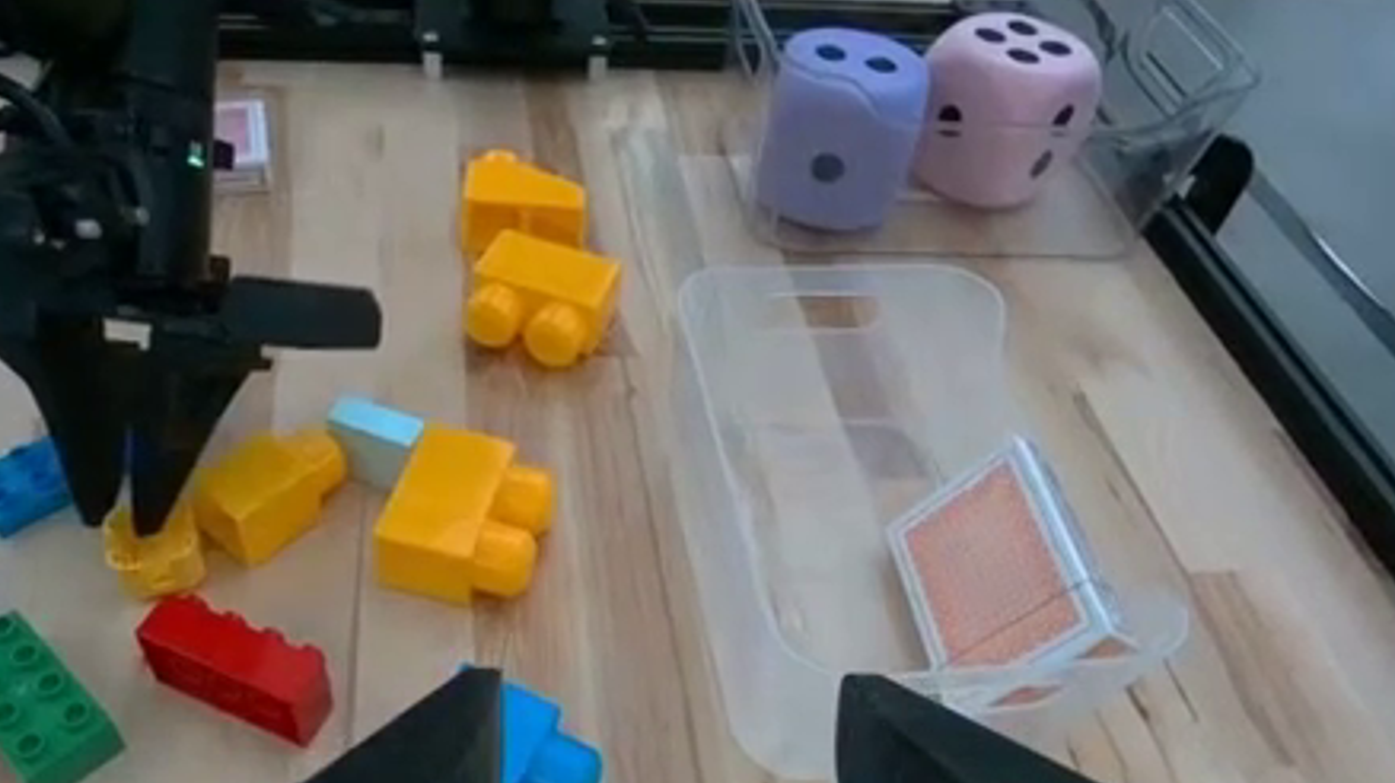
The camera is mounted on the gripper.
1. Does the yellow brick near [262, 494] surpass 2 centimetres in width? True or false?
True
2. please estimate depth for the yellow brick near [262, 494]
39.7 centimetres
3. What does the yellow brick near [262, 494] measure lengthwise?
6.1 centimetres
